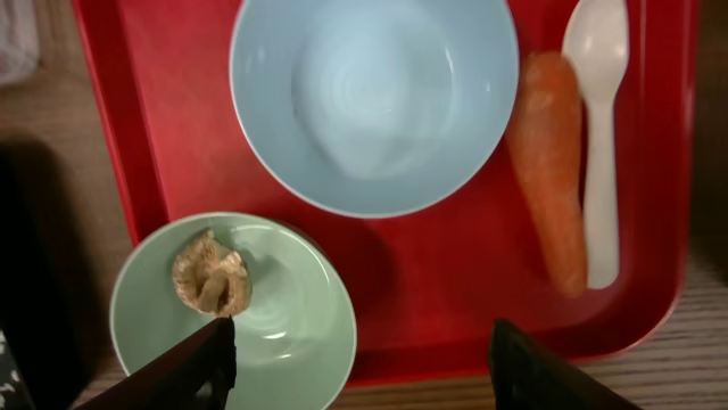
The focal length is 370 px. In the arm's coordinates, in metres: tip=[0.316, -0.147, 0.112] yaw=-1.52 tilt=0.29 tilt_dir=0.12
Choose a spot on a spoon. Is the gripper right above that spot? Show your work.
Spoon: at (597, 35)
Where the gripper would land: (367, 231)
Error right in the image ~ 0.112 m
Error up in the image ~ 0.103 m
Image right, in the arm's axes = (cos(yaw), sin(yaw)) = (cos(-1.52), sin(-1.52)) = (0.051, -0.999)
Image up, in the arm's axes = (-sin(yaw), cos(yaw)) = (0.999, 0.051)
Move = error right * image right + error up * image up = 0.112 * (0.051, -0.999) + 0.103 * (0.999, 0.051) = (0.109, -0.107) m
Target = tip + move = (0.316, -0.147) + (0.109, -0.107) = (0.425, -0.254) m
Distance to move = sqrt(0.109**2 + (-0.107)**2) = 0.153 m
Lined up (within 0.02 m)? 0.153 >= 0.02, so no
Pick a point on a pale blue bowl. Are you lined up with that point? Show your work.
Pale blue bowl: at (375, 80)
Where the gripper would land: (367, 231)
Error right in the image ~ 0.003 m
Error up in the image ~ 0.082 m
Image right, in the arm's axes = (cos(yaw), sin(yaw)) = (cos(-1.52), sin(-1.52)) = (0.051, -0.999)
Image up, in the arm's axes = (-sin(yaw), cos(yaw)) = (0.999, 0.051)
Move = error right * image right + error up * image up = 0.003 * (0.051, -0.999) + 0.082 * (0.999, 0.051) = (0.082, 0.001) m
Target = tip + move = (0.316, -0.147) + (0.082, 0.001) = (0.398, -0.146) m
Distance to move = sqrt(0.082**2 + 0.001**2) = 0.082 m
Lined up (within 0.02 m)? 0.082 >= 0.02, so no
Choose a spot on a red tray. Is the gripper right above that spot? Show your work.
Red tray: at (440, 267)
Where the gripper would land: (367, 231)
Error right in the image ~ 0.043 m
Error up in the image ~ -0.021 m
Image right, in the arm's axes = (cos(yaw), sin(yaw)) = (cos(-1.52), sin(-1.52)) = (0.051, -0.999)
Image up, in the arm's axes = (-sin(yaw), cos(yaw)) = (0.999, 0.051)
Move = error right * image right + error up * image up = 0.043 * (0.051, -0.999) + (-0.021) * (0.999, 0.051) = (-0.019, -0.044) m
Target = tip + move = (0.316, -0.147) + (-0.019, -0.044) = (0.297, -0.191) m
Distance to move = sqrt((-0.019)**2 + (-0.044)**2) = 0.048 m
Lined up (within 0.02 m)? 0.048 >= 0.02, so no
